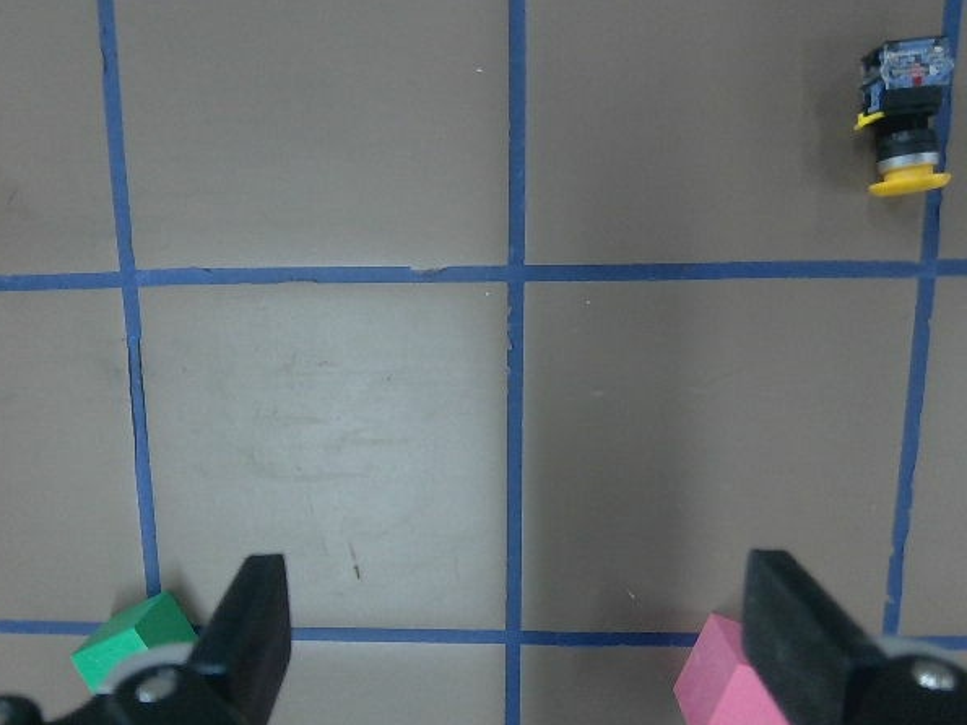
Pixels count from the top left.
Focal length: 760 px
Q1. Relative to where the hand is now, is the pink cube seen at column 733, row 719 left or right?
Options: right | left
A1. right

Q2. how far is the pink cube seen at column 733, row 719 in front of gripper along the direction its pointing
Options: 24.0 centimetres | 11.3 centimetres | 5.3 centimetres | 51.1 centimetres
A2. 24.0 centimetres

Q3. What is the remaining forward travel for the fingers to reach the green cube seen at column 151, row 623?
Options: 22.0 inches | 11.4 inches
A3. 11.4 inches

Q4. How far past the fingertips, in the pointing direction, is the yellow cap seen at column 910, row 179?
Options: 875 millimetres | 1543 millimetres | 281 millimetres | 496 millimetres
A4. 281 millimetres

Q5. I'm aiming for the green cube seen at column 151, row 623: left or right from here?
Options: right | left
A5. left

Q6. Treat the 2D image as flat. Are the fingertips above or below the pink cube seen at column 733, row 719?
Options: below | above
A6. above

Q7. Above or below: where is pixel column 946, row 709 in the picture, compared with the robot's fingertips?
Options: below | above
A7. below

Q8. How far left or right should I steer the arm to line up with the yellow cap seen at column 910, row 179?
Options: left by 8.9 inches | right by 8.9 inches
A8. right by 8.9 inches

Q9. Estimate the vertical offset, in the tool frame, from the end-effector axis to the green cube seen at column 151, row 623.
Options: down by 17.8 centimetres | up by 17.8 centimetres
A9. down by 17.8 centimetres

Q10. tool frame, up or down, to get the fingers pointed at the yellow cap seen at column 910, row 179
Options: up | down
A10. up

